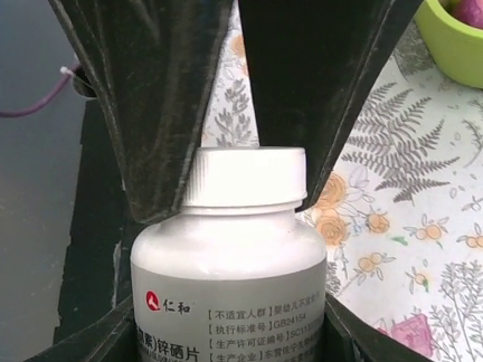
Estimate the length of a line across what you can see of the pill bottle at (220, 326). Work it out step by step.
Real size ≈ 4.5 cm
Endpoints: (138, 326), (321, 326)
Apparent size = 321 - 138 = 183 px
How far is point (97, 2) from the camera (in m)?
0.092
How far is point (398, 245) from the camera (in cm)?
35.6
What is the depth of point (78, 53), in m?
0.096
